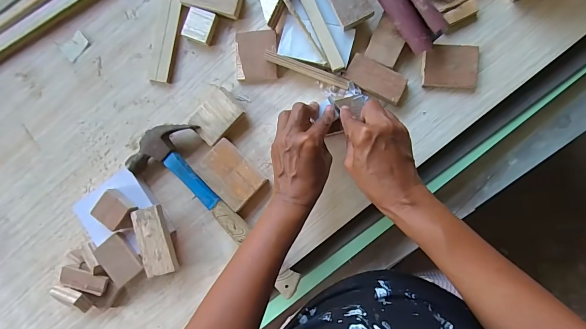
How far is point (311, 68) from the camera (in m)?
0.420
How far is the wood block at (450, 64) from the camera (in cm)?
41.0
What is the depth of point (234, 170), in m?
0.435
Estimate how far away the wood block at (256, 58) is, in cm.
44.8
